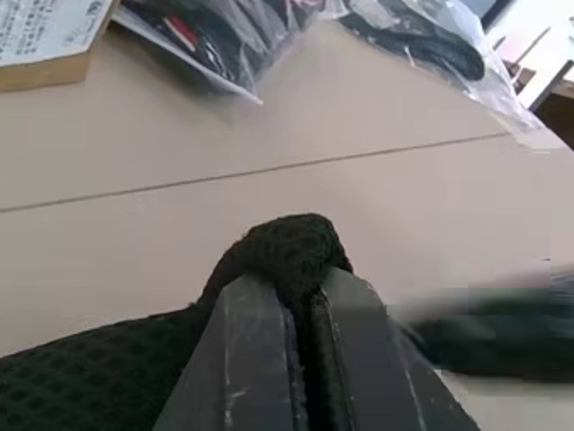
- What depth would a depth sensor at the camera report for point column 331, row 57 in inches? Just the number.
= 19.7
- Can you tell how far point column 101, row 77 is from the camera in inches? Just the number.
= 12.7
- Can you tell how far point column 401, row 387 is from the camera in inches? Just the number.
= 2.7
